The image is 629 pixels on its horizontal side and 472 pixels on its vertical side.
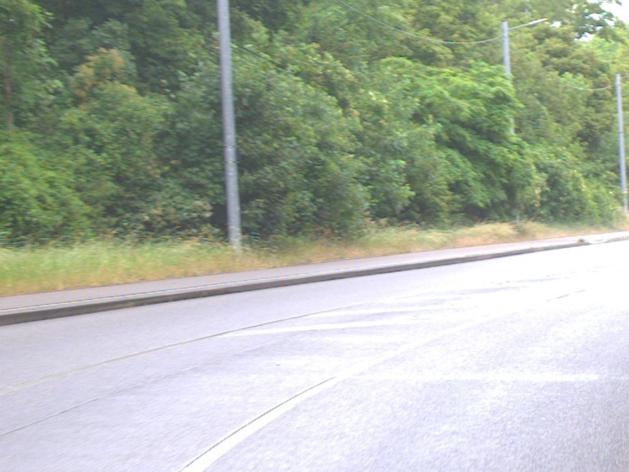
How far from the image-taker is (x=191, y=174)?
1968 inches

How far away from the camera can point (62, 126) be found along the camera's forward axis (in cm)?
4814

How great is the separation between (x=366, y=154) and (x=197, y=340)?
115 ft

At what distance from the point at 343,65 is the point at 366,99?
1695 millimetres

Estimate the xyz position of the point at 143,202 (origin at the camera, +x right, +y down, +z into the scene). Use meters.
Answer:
(-3.87, -0.74, 48.45)

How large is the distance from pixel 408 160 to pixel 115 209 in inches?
892

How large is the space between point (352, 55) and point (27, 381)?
1953 inches

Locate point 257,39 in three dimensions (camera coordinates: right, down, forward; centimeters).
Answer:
(-156, -540, 5920)

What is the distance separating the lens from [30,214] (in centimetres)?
4282

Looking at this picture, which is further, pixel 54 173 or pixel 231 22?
pixel 231 22

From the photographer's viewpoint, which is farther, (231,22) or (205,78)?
(231,22)

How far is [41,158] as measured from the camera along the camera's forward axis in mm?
44477

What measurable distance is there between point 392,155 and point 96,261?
94.2 feet

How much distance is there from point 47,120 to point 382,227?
18662mm

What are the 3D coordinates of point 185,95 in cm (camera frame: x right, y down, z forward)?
(-300, -325, 4976)

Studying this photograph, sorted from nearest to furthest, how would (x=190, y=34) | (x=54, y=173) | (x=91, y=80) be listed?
(x=54, y=173), (x=91, y=80), (x=190, y=34)

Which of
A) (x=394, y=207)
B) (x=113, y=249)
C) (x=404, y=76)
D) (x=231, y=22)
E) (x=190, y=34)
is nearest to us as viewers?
(x=113, y=249)

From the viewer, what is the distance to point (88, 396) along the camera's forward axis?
17.3 m

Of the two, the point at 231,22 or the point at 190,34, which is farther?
the point at 231,22

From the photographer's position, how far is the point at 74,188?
45202 millimetres

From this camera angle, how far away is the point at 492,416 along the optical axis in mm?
16217

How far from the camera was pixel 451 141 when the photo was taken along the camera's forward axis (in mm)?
77187

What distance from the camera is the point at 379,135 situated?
6775 cm
